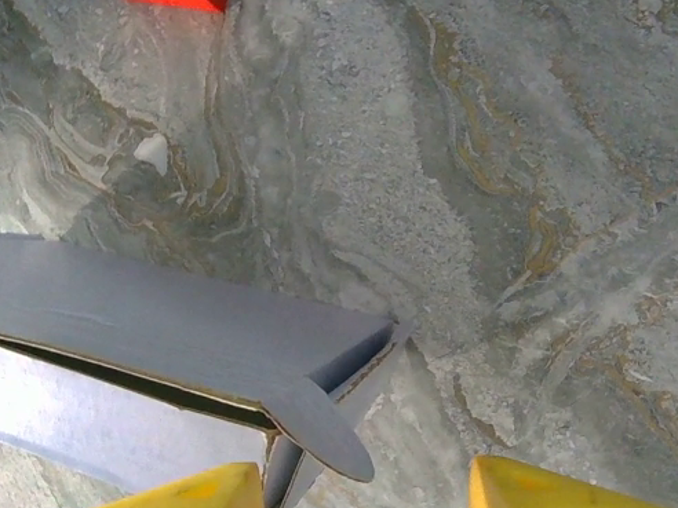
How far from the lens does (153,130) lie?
285mm

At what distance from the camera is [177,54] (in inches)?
11.10

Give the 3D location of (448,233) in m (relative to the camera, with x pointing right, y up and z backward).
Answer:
(0.050, 0.009, -0.243)

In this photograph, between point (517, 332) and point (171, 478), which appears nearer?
point (171, 478)

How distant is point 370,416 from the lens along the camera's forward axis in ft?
0.823

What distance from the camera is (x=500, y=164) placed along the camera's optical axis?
0.780ft

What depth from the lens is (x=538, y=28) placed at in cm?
23.5

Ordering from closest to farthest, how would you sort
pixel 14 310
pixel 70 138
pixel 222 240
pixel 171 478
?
pixel 171 478 → pixel 14 310 → pixel 222 240 → pixel 70 138

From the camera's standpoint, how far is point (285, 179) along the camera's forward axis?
0.265m

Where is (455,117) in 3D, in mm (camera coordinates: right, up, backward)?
(53, 61, -244)

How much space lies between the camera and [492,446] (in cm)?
23.6

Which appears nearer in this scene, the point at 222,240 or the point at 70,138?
the point at 222,240

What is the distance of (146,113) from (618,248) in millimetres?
238

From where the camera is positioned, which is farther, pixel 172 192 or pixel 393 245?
pixel 172 192

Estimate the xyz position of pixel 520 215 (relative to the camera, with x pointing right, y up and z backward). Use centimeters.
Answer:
(8.0, 1.7, -23.5)

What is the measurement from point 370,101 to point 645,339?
0.529 feet

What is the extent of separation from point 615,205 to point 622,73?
0.183 feet

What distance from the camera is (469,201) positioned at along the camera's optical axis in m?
0.241

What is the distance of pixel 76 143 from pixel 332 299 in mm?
166

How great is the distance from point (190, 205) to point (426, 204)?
4.71 inches

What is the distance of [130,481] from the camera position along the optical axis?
124 mm

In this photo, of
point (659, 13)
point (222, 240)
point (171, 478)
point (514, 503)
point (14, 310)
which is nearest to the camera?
point (514, 503)

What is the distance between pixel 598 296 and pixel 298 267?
0.137 meters
